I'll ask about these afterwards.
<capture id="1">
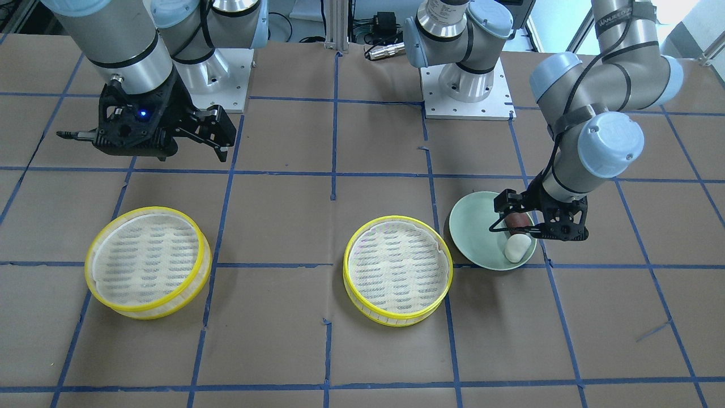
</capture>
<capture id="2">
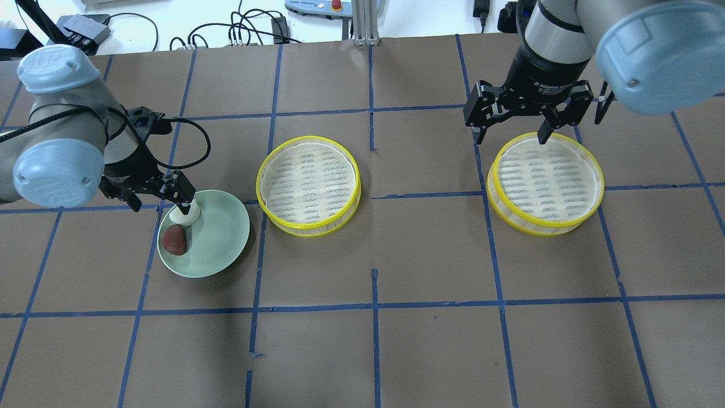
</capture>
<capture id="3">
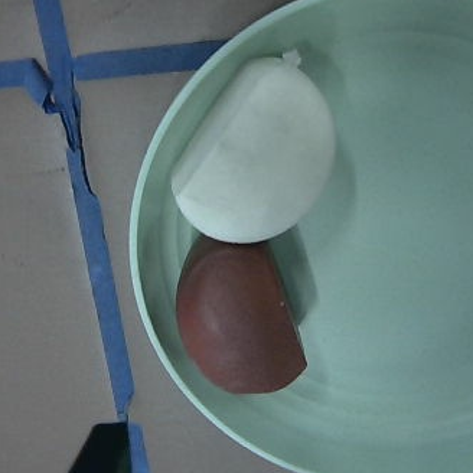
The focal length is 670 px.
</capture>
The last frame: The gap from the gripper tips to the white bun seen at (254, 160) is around 3.7 inches.
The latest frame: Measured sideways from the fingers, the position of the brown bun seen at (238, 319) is 1.1 inches to the left.
